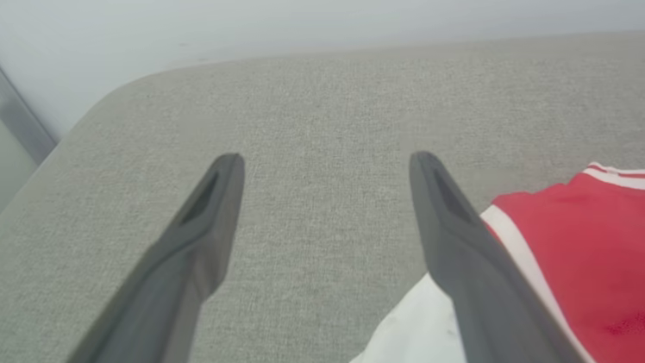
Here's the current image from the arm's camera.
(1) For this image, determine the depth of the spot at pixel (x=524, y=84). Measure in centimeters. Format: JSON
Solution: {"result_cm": 32.7}
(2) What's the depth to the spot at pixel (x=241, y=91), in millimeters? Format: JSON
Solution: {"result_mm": 394}
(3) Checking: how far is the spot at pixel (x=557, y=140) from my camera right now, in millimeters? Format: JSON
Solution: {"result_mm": 273}
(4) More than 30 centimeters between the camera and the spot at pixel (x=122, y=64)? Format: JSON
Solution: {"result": true}
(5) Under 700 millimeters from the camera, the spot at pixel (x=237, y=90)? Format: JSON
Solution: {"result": true}
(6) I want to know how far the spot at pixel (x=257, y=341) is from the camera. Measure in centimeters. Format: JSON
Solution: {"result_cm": 22.3}
